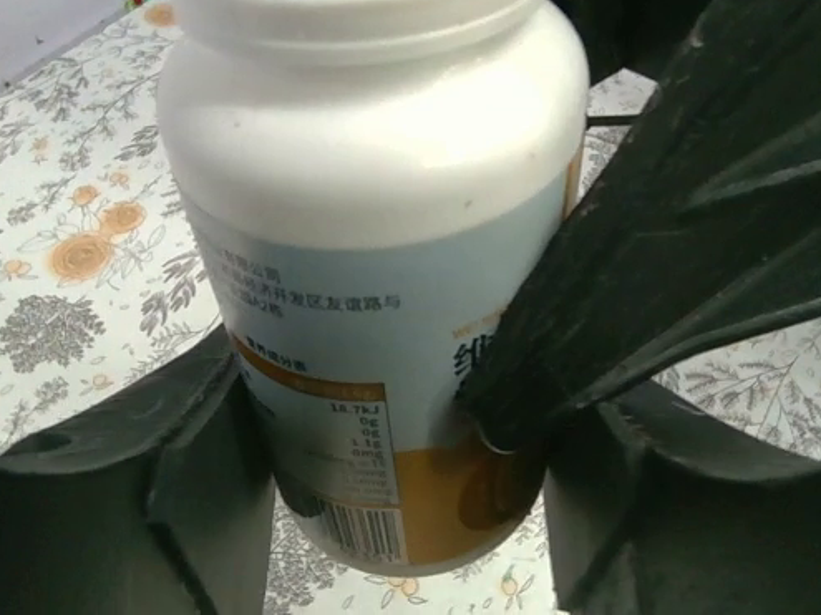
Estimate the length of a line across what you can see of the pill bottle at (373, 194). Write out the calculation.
Physical span ≈ 4.2 cm
Opposite edges: (186, 208), (573, 181)
Apparent span = sqrt((573 - 186)^2 + (208 - 181)^2) = 388 px
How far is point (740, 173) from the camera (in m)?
0.080
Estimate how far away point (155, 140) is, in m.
0.565
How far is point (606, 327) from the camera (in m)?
0.082
